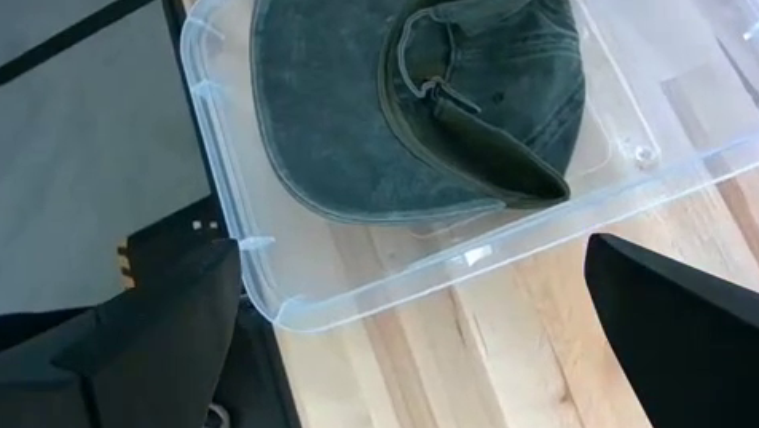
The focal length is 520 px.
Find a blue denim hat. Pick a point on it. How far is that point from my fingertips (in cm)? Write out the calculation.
Where the fingertips would meet: at (425, 266), depth: about 10.9 cm
Blue denim hat: at (418, 69), depth: about 26.9 cm
Ahead = object depth - fingertip depth = 26.9 - 10.9 = 16.0 cm
Right of the fingertips: about 1.2 cm
Down from the fingertips: about -7.5 cm
Distance = sqrt(ahead^2 + right^2 + down^2) = sqrt(16.0^2 + 1.2^2 + (-7.5)^2) = 17.7 cm
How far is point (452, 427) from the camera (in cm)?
35.0
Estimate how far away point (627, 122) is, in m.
0.348
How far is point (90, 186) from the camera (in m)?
1.587
